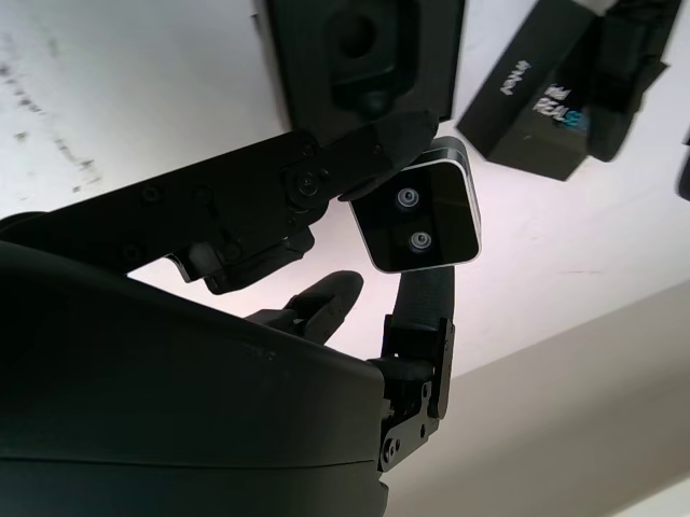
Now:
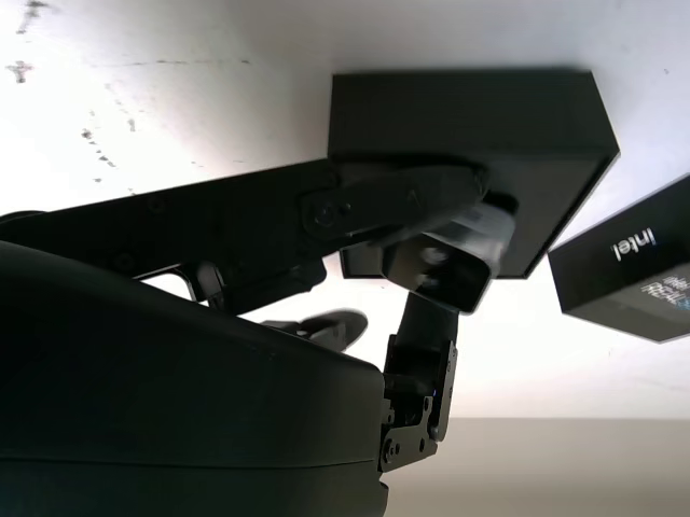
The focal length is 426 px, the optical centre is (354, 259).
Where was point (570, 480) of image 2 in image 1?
[522, 392]
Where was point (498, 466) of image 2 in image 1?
[460, 406]
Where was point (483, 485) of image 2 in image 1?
[453, 428]
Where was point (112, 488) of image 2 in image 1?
on the gripper
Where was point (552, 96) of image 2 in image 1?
out of view
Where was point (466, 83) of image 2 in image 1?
out of view
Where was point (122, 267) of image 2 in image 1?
on the gripper
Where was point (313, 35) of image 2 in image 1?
out of view
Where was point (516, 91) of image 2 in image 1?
out of view
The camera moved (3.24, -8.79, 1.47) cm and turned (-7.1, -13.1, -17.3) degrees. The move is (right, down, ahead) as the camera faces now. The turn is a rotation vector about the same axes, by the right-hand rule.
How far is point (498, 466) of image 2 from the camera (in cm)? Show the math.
In image 1: (460, 406)
Lens distortion: small
Without the rotation = (460, 406) rotated by (7.1, 13.1, 17.3) degrees = (519, 398)
Disparity in y = 398 − 466 = -68 px
Pixels from centre = 398 − 259 = 139 px
Depth = (focal length × move down − pixels from centre × move ahead) ÷ disparity = (426 × (-8.79) − 139 × 1.47) ÷ (-68) = (-3744.54 − 204.33) ÷ (-68) = -3948.87 ÷ (-68) = 58.1 cm
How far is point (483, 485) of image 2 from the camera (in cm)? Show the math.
In image 1: (453, 428)
Lens distortion: small
Without the rotation = (453, 428) rotated by (7.1, 13.1, 17.3) degrees = (504, 416)
Disparity in y = 416 − 485 = -69 px
Pixels from centre = 416 − 259 = 157 px
Depth = (focal length × move down − pixels from centre × move ahead) ÷ disparity = (426 × (-8.79) − 157 × 1.47) ÷ (-69) = (-3744.54 − 230.79) ÷ (-69) = -3975.33 ÷ (-69) = 57.6 cm
